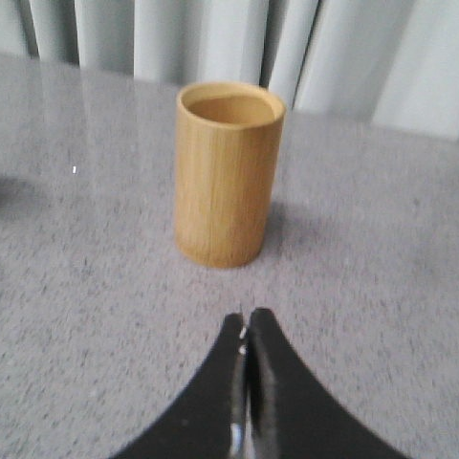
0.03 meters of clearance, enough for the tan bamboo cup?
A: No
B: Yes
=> A
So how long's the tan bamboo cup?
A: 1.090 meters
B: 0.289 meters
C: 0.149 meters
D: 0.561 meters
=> C
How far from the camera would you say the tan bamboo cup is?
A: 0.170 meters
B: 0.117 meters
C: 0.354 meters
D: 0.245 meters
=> C
